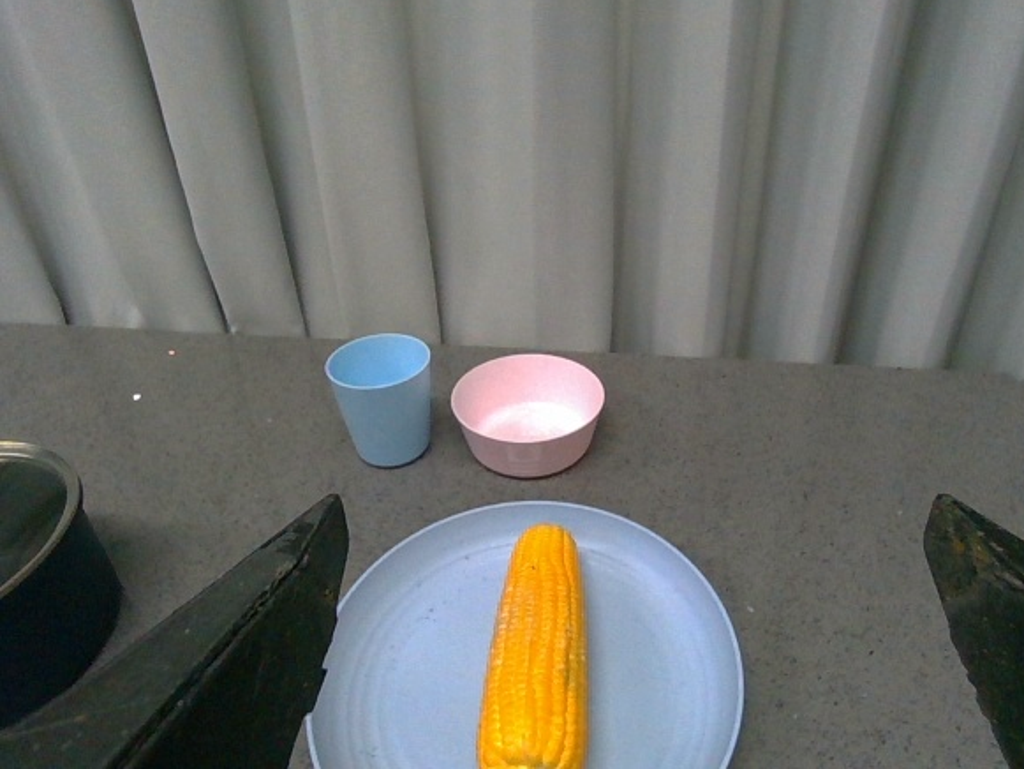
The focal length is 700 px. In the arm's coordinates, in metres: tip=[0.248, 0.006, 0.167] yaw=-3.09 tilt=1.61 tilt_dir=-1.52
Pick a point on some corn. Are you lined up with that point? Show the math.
Corn: at (534, 697)
Where the gripper would land if lowered straight down: below the picture
Offset right in the picture: about -0.029 m
Offset up in the picture: about 0.135 m
Picture right, in the arm's axes = (cos(yaw), sin(yaw)) = (cos(-3.09), sin(-3.09)) = (-0.999, -0.052)
Picture up, in the arm's axes = (-sin(yaw), cos(yaw)) = (0.052, -0.999)
Move = offset right * picture right + offset up * picture up = -0.029 * (-0.999, -0.052) + 0.135 * (0.052, -0.999) = (0.036, -0.133) m
Goal = tip + move = (0.248, 0.006) + (0.036, -0.133) = (0.284, -0.127) m
Distance to move = sqrt(0.036^2 + (-0.133)^2) = 0.138 m
Lined up (within 0.02 m)? 0.138 >= 0.02, so no
